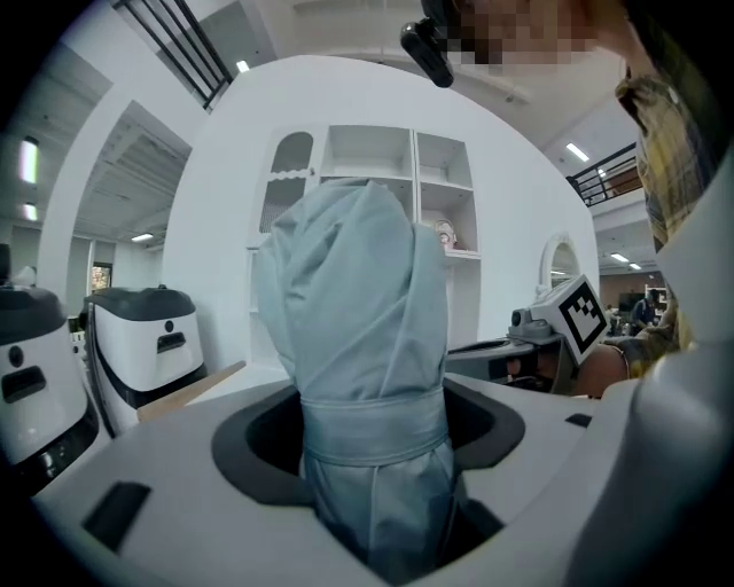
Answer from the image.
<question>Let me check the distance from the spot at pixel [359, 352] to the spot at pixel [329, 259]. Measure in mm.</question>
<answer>45 millimetres</answer>
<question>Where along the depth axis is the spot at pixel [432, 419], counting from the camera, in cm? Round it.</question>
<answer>7 centimetres</answer>
